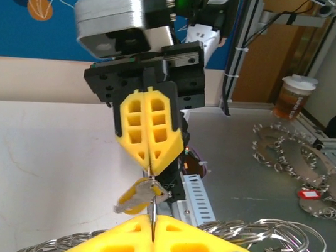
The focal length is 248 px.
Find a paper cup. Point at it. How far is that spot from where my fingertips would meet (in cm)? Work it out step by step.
Where the fingertips would meet: at (154, 228), depth ≈ 9.4 cm
Paper cup: at (291, 96), depth ≈ 77.3 cm
Ahead = object depth - fingertip depth = 77.3 - 9.4 = 67.9 cm
Right of the fingertips ≈ 44.4 cm
Down from the fingertips ≈ -16.2 cm
Total distance = √(ahead² + right² + down²) = √(67.9² + 44.4² + (-16.2)²) = 82.7 cm
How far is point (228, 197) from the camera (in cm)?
52.4
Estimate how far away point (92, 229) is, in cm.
43.2
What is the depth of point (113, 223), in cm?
44.5
